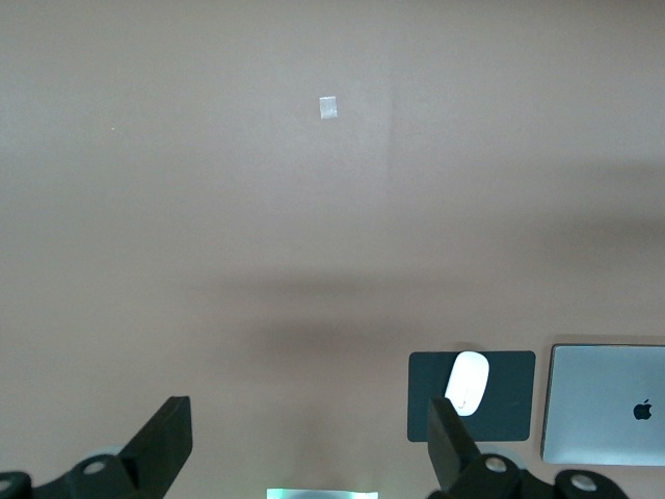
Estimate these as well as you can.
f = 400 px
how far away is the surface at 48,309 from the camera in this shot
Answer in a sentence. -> Relative to the camera, the surface at 48,309 sits at a depth of 653 millimetres.
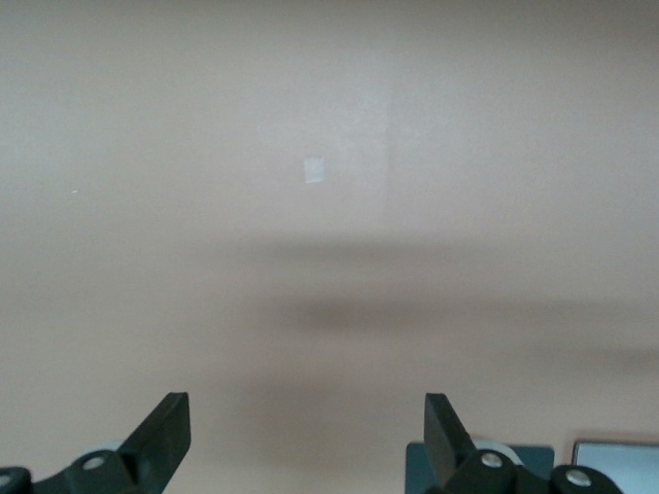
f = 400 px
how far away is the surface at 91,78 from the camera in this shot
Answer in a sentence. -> Relative to the camera, the surface at 91,78 sits at a depth of 504 millimetres.
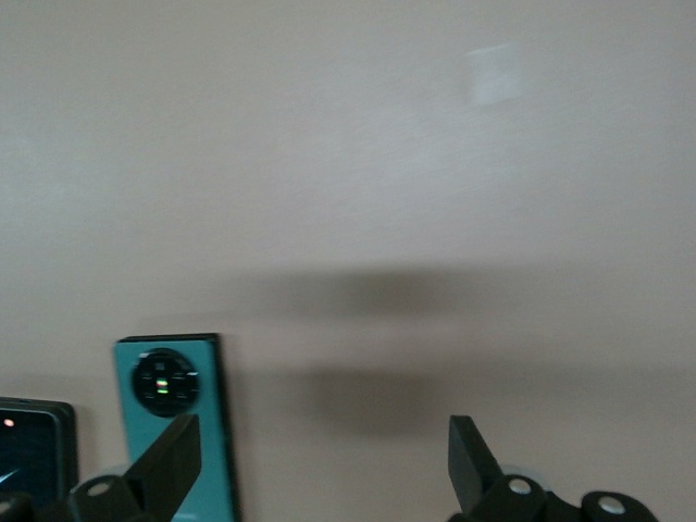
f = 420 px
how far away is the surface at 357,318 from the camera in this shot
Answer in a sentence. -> Relative to the camera, the surface at 357,318 sits at a depth of 262 millimetres.
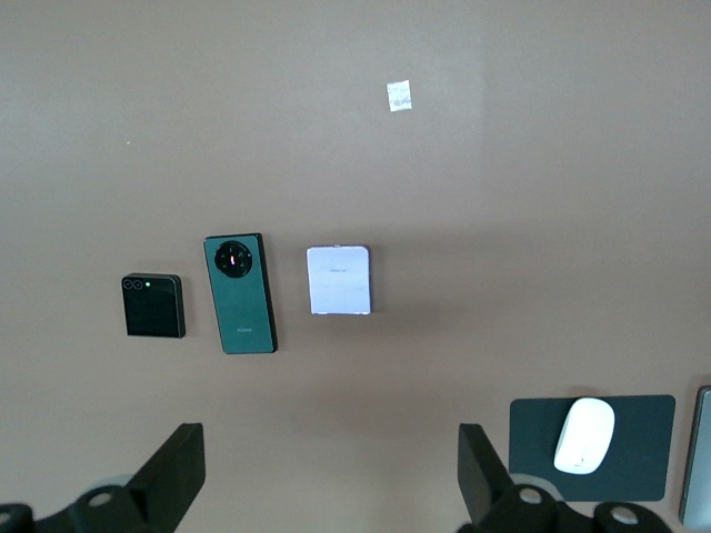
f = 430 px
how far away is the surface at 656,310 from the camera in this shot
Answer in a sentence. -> Relative to the camera, the surface at 656,310 sits at a depth of 520 millimetres.
